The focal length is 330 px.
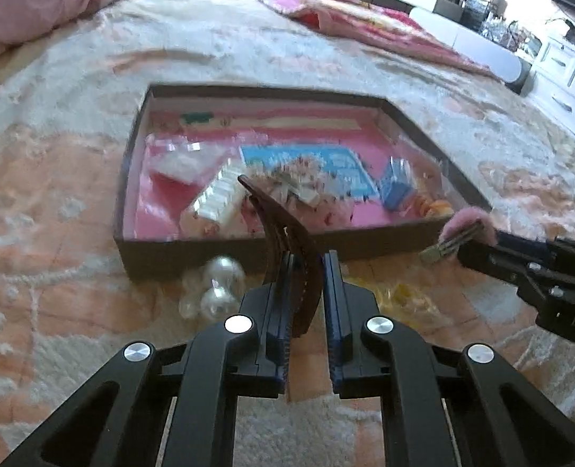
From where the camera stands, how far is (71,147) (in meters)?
0.264

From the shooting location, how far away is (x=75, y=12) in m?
0.502

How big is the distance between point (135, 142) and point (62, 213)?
86 mm

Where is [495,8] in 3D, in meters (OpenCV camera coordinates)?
(1.500, -1.561, 1.571)

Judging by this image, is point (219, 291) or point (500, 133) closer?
point (219, 291)

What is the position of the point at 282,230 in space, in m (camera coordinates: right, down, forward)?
(-0.002, -0.001, 0.122)

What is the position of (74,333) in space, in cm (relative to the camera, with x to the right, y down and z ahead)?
(-12.1, 6.1, 15.2)

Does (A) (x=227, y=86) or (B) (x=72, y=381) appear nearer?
(B) (x=72, y=381)

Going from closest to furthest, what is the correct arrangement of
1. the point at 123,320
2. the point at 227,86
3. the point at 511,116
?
the point at 123,320 < the point at 227,86 < the point at 511,116

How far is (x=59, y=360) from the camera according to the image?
138 millimetres

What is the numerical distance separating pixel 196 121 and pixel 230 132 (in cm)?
4.3

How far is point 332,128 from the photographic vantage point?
0.374 metres

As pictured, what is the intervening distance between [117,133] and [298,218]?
0.718 feet

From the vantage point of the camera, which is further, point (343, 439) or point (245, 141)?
point (245, 141)

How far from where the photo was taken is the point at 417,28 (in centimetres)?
128.6

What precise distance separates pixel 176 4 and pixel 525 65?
5.769 feet

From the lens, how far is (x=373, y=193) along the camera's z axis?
298 millimetres

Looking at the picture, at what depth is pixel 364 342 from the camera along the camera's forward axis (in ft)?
0.252

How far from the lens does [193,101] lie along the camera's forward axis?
333 mm

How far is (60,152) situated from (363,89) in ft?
1.516

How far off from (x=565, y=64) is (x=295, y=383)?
1897 millimetres

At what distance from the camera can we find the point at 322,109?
0.381 metres

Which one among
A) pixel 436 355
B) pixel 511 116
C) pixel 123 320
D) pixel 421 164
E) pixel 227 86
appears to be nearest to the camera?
pixel 436 355
